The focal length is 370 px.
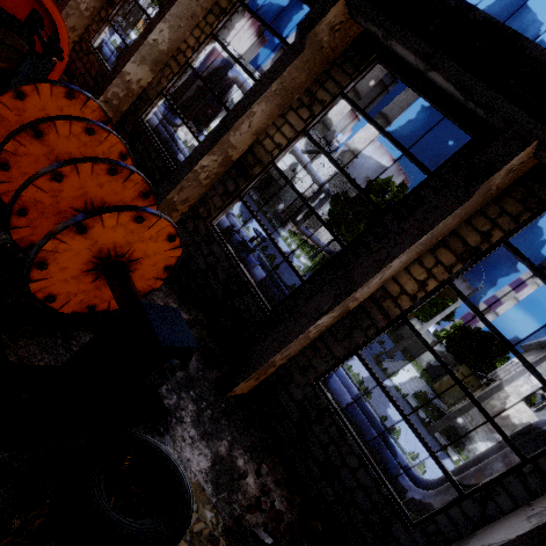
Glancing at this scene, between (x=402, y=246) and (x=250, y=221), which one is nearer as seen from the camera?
(x=402, y=246)

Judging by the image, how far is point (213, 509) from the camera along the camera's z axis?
4.84m

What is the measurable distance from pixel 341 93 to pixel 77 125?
5475 millimetres

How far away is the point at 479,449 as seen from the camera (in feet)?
79.6

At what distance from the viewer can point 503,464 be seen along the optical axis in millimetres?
8088

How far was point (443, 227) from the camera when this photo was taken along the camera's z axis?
622cm

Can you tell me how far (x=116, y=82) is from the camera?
1060 cm

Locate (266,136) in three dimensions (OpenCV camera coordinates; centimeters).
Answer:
(-16, -317, 881)

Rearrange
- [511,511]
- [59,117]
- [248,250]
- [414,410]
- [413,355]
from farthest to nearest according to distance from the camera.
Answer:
[413,355] > [414,410] > [248,250] > [511,511] > [59,117]

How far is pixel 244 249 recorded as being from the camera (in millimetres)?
12292

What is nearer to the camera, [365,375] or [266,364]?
[266,364]

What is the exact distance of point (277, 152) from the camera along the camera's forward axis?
28.2 ft

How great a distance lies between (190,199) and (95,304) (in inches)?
182

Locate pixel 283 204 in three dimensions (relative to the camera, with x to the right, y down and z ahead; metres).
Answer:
(1.00, -6.52, 36.04)

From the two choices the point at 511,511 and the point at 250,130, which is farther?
the point at 250,130

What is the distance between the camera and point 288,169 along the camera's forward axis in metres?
36.6

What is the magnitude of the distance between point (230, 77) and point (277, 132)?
13.4 metres

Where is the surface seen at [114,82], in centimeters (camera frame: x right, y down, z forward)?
(-443, -529, 1057)

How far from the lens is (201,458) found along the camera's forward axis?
5478mm

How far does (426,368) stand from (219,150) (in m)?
46.6

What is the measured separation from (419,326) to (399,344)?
17537mm

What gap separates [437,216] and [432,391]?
38184 millimetres

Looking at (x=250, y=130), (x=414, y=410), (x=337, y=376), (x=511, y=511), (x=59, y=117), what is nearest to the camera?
(x=59, y=117)
